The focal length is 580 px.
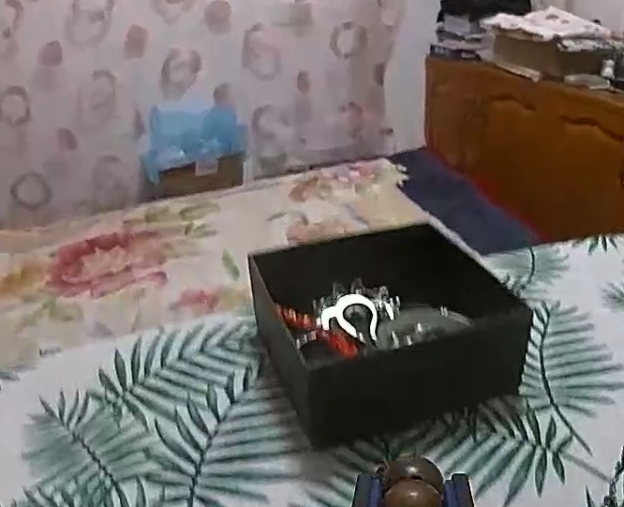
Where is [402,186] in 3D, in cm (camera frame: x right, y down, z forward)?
(22.8, -17.6, 147.1)

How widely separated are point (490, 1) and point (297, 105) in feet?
2.813

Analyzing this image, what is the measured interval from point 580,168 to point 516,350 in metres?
1.528

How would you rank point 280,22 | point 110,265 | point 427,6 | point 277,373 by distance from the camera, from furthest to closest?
point 427,6, point 280,22, point 110,265, point 277,373

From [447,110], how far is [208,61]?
0.963 m

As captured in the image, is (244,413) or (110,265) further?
(110,265)

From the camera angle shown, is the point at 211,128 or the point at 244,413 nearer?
the point at 244,413

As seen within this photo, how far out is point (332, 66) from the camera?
7.162 feet

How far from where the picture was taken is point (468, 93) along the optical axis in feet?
6.898

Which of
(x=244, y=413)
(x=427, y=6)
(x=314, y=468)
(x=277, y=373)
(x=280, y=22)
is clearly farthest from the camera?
(x=427, y=6)

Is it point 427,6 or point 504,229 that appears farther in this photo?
point 427,6

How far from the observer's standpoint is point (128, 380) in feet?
1.148

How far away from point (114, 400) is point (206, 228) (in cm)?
98.2

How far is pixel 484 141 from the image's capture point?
206.2 cm

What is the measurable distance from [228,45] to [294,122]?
1.337 ft

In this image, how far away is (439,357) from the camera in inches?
11.02

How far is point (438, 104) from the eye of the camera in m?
2.319

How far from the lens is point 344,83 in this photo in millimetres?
2223

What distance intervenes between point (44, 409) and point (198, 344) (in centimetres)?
11.2

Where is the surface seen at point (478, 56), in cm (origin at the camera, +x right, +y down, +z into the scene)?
(61.1, -78.3, 209.0)

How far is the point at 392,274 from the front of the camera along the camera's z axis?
39.7 cm

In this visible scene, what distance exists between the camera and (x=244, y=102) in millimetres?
2158

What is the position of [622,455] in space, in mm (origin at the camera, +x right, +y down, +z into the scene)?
(163, 105, 259)
